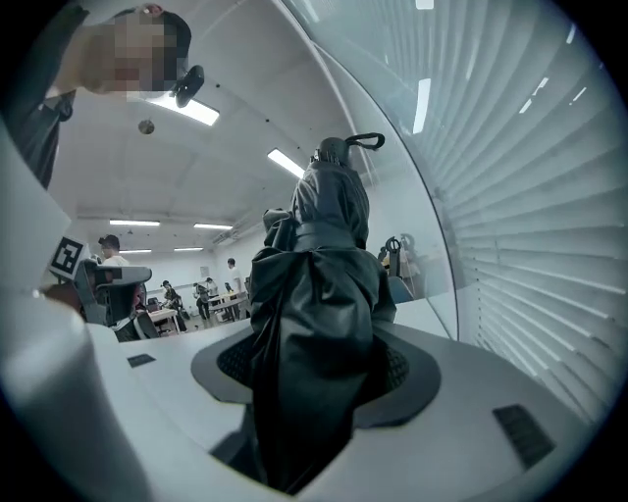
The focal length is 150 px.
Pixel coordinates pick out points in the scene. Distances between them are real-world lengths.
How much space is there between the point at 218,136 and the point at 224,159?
2.021 ft

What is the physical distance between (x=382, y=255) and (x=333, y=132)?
114.85 inches

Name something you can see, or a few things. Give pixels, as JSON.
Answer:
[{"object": "umbrella", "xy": [319, 285]}]

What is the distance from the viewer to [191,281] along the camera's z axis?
5320 mm

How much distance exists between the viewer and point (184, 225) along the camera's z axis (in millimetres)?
4160

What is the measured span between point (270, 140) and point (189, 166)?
1791mm

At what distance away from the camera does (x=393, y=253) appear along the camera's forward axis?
143.0cm

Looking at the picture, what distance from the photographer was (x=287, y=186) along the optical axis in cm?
444.2

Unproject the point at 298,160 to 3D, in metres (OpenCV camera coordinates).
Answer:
(-0.387, -2.174, 3.378)

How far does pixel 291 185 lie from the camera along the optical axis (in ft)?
14.54

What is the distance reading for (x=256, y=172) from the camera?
3372 mm

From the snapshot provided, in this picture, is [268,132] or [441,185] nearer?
[441,185]

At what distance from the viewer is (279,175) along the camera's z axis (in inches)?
148.40

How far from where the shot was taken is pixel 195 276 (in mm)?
5532

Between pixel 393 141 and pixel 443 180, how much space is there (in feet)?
0.96

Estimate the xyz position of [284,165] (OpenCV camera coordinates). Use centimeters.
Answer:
(-51.1, -139.1, 229.4)

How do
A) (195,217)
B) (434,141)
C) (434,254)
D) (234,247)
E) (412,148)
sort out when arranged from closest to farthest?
1. (434,141)
2. (412,148)
3. (434,254)
4. (195,217)
5. (234,247)

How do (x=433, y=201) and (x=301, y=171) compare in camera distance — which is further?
(x=301, y=171)
